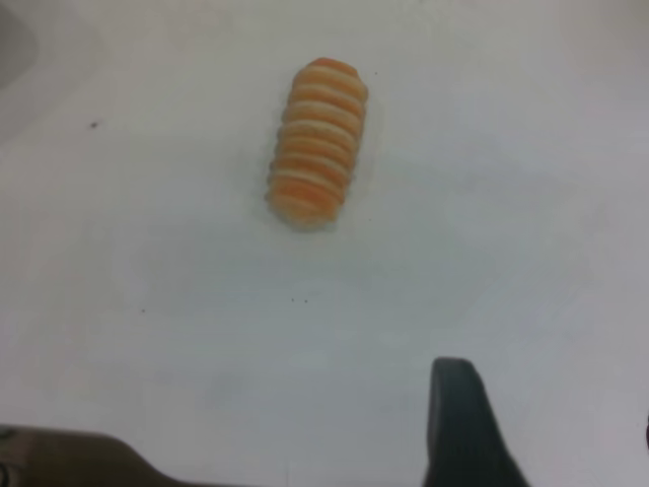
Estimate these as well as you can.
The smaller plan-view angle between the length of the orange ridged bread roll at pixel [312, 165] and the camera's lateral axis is 78 degrees.
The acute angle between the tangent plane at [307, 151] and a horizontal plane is 4 degrees.
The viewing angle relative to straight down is 26 degrees.
